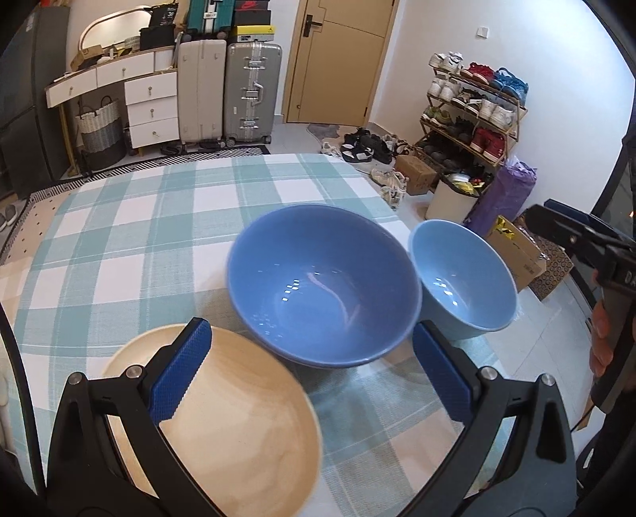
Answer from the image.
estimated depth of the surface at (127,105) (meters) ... 1.177
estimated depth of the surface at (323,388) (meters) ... 0.258
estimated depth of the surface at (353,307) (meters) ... 0.313
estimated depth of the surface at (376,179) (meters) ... 1.709
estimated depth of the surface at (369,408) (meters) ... 0.244
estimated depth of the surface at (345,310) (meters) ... 0.313
